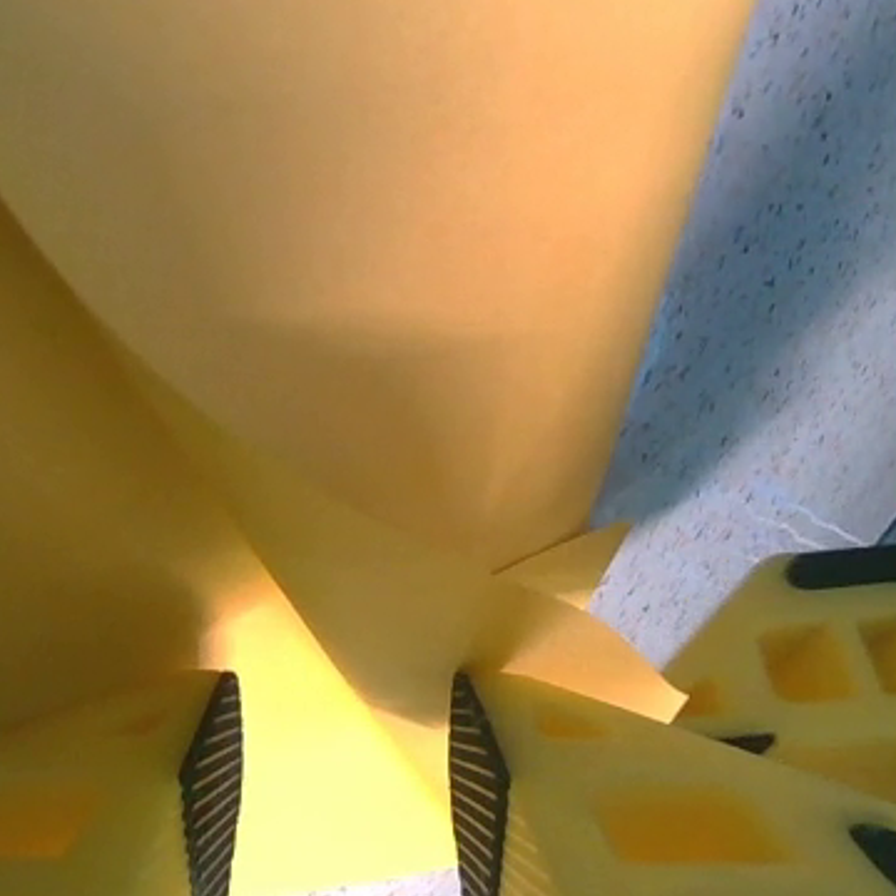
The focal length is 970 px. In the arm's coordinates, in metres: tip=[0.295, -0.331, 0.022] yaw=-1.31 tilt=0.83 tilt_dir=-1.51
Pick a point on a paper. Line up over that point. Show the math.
Paper: at (332, 140)
Going straight down, the gripper lands at: (274, 660)
Gap right in the image ≈ 0.010 m
Gap up in the image ≈ 0.053 m
Image right, in the arm's axes = (cos(yaw), sin(yaw)) = (cos(-1.31), sin(-1.31)) = (0.258, -0.966)
Image up, in the arm's axes = (-sin(yaw), cos(yaw)) = (0.966, 0.258)
Move = gap right × image right + gap up × image up = 0.010 × (0.258, -0.966) + 0.053 × (0.966, 0.258) = (0.054, 0.004) m
Target = tip + move = (0.295, -0.331) + (0.054, 0.004) = (0.349, -0.327) m
Length of the move = √(0.054² + 0.004²) = 0.054 m
Lined up to begin with (within 0.02 m)? 0.054 ≥ 0.02, so no
